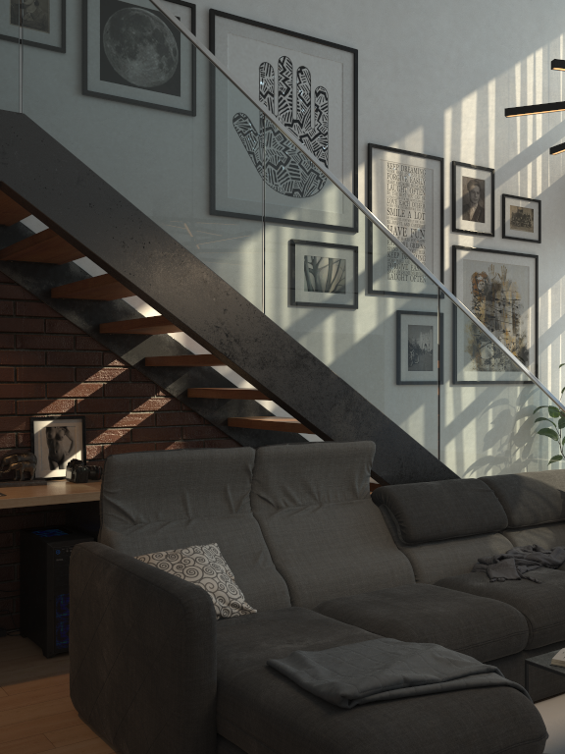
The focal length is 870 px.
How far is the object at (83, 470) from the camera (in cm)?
444.2
